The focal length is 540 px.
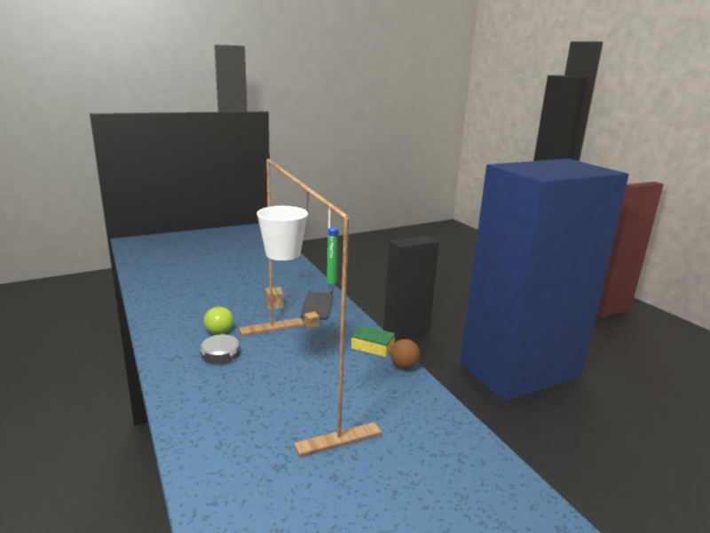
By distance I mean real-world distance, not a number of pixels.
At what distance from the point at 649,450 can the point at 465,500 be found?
5.671ft

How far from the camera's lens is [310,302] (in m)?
1.479

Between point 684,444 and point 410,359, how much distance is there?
1.738 meters

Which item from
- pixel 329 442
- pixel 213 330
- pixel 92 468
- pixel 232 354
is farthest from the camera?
pixel 92 468

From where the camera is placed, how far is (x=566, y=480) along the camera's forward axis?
2025 mm

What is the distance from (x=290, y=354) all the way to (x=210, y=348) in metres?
0.181

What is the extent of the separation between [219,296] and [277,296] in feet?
0.613

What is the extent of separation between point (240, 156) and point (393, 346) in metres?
1.132

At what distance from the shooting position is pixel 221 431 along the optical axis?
0.988 m

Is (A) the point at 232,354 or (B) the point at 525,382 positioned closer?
(A) the point at 232,354

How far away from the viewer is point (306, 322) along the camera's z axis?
1367 millimetres

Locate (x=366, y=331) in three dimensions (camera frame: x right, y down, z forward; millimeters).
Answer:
(29, 156, 1283)

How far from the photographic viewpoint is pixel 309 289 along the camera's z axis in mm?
1579

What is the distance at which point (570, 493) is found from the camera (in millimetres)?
1964

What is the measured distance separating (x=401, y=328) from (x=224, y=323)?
1770 mm

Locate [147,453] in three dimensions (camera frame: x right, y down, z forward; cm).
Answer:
(-79.9, 72.0, 206.7)

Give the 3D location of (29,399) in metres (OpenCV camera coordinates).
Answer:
(-1.423, 0.580, 2.345)

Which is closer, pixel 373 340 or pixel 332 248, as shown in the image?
pixel 332 248

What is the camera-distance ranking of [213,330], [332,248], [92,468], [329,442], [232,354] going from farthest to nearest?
1. [92,468]
2. [213,330]
3. [232,354]
4. [329,442]
5. [332,248]

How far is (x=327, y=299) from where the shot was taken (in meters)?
1.499

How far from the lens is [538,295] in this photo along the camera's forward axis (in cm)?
230.7

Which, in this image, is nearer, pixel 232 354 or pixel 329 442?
pixel 329 442

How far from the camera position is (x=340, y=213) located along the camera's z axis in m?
0.827
